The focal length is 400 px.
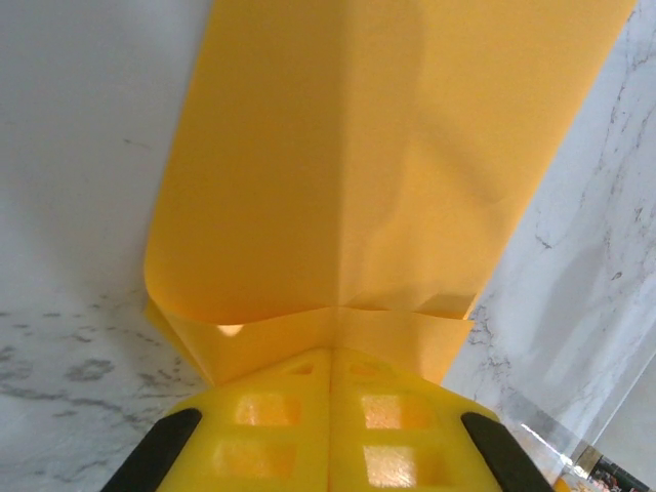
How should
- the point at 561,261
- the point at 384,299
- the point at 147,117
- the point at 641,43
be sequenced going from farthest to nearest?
the point at 561,261 → the point at 641,43 → the point at 384,299 → the point at 147,117

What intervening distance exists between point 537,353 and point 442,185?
5.61 inches

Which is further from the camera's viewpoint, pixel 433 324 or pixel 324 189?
pixel 433 324

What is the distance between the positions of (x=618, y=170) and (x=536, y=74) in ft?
0.29

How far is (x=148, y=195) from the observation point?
2.10 inches

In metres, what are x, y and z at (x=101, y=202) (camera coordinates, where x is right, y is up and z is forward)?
(-0.028, 0.005, 0.050)

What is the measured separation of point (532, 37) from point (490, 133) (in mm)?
22

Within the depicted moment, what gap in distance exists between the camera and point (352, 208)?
7.7cm

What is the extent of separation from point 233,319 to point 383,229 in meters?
0.04

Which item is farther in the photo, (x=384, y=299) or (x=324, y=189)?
(x=384, y=299)

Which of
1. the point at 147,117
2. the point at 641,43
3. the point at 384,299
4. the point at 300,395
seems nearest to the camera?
the point at 147,117

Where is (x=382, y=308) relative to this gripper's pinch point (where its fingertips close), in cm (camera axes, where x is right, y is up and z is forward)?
(1.3, 1.4, 0.1)

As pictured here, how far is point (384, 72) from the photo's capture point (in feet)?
0.22

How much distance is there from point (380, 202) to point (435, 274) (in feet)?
0.11

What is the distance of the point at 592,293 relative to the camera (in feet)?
0.69

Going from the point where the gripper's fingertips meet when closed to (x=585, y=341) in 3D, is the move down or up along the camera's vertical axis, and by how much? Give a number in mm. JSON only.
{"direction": "down", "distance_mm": 31}

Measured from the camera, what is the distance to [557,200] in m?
0.13

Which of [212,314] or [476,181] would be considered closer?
[212,314]

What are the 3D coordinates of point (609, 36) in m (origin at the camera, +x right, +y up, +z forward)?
(0.077, 0.056, 0.108)

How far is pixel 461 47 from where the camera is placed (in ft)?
0.25

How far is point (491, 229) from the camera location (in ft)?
0.37

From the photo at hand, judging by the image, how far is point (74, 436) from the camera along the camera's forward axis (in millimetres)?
62

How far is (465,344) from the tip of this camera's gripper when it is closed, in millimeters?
62

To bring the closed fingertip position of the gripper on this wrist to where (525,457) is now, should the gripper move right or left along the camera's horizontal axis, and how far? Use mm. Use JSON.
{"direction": "right", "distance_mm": 26}

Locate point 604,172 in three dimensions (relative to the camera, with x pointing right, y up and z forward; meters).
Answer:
(0.103, 0.027, 0.148)

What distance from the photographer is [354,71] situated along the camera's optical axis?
0.07m

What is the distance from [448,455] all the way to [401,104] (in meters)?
0.06
